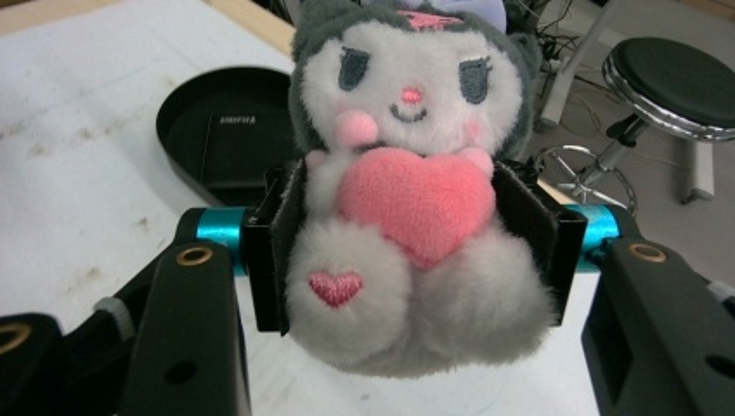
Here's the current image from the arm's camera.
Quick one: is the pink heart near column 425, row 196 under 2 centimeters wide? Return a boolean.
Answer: false
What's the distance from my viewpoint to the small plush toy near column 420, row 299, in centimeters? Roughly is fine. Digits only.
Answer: 8
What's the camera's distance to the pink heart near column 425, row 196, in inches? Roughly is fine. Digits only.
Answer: 3
